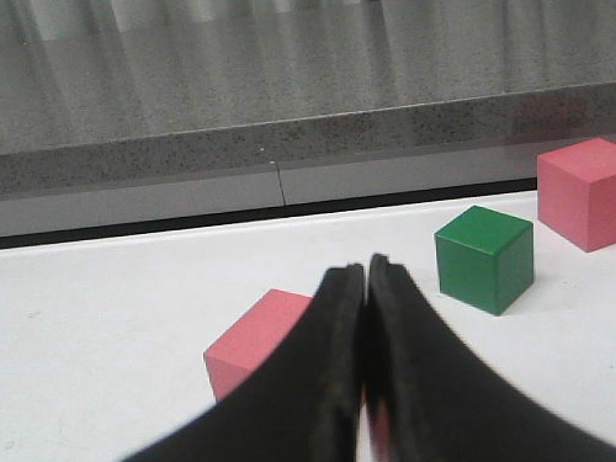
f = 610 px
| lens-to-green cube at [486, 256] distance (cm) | 39 |
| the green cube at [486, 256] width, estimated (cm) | 7 |
